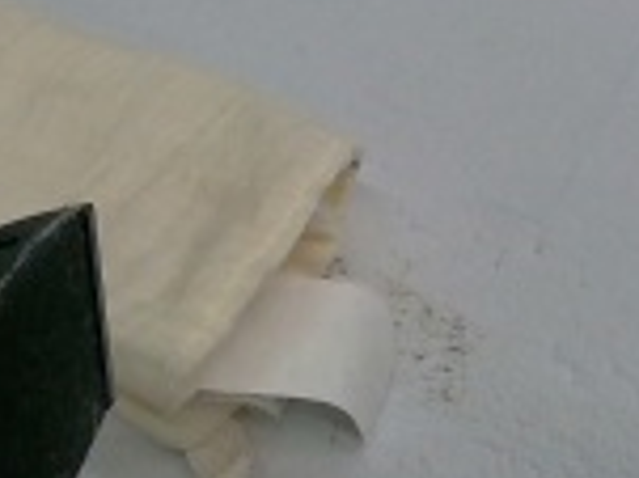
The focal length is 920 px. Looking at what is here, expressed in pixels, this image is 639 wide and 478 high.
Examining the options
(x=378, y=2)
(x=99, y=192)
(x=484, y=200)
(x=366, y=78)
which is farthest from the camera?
(x=378, y=2)

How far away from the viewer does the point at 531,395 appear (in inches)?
7.01

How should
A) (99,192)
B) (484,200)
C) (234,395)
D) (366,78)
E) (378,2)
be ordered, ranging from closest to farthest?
(234,395), (99,192), (484,200), (366,78), (378,2)

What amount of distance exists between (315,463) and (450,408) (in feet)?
0.093

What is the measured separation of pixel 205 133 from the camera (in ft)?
0.644

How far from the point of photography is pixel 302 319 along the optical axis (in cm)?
18.0

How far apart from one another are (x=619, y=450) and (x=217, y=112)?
0.107 meters

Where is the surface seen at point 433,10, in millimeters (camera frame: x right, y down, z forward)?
(33, -66, 263)

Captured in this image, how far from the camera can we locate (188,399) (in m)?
0.167

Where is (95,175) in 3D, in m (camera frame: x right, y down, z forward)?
(-0.045, -0.013, 0.190)

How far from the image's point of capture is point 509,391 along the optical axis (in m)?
0.178

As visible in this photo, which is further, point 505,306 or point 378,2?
point 378,2

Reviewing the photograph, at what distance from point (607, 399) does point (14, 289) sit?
0.129m

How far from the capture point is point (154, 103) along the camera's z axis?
0.202 meters

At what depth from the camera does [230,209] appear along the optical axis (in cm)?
18.3

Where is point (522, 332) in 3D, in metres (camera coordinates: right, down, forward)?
(0.042, 0.019, 0.188)

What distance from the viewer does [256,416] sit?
6.87 inches

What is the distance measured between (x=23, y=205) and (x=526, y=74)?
0.441 feet

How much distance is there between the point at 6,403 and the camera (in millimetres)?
80

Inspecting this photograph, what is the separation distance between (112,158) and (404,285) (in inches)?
2.62

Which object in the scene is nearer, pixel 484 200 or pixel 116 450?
pixel 116 450

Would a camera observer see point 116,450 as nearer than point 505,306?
Yes

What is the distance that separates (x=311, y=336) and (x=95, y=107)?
0.234ft
